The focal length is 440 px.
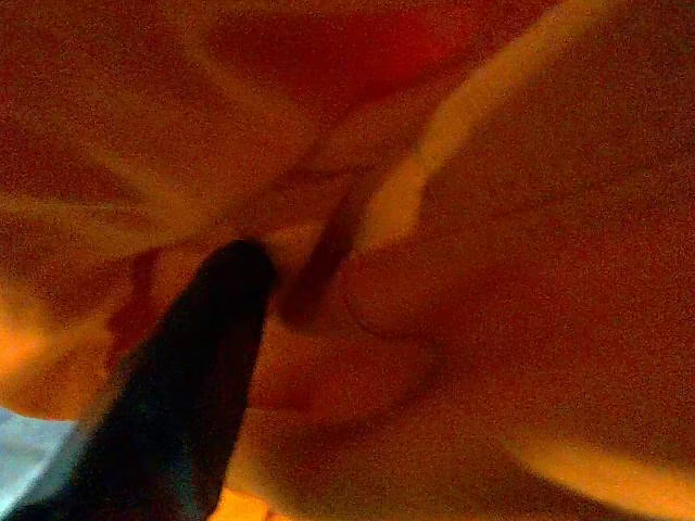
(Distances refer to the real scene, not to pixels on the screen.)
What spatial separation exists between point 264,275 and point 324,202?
0.074 feet

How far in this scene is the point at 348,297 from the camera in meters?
0.081

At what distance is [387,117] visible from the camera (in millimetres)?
66

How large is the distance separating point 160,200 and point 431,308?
1.93 inches

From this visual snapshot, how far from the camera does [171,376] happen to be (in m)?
0.060

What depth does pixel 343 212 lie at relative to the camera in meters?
0.079

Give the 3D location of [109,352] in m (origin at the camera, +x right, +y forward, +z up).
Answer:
(-0.057, 0.107, -0.023)

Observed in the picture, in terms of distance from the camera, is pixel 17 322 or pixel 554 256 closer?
pixel 554 256

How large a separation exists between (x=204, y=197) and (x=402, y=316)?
0.039 metres

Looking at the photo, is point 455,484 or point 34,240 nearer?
point 455,484

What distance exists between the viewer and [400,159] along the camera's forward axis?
69mm

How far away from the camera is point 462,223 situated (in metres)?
0.067

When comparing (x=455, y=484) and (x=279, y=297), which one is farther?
(x=279, y=297)

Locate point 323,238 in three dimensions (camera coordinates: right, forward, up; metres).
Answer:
(-0.004, 0.084, 0.004)

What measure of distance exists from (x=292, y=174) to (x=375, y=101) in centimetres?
1.8

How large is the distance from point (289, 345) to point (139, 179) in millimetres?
43

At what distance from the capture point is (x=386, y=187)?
2.87 inches

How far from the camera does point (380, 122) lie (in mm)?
66

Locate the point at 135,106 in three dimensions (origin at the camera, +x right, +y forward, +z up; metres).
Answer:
(-0.030, 0.062, 0.021)

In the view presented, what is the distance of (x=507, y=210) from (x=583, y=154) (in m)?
0.012

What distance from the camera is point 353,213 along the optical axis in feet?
0.257
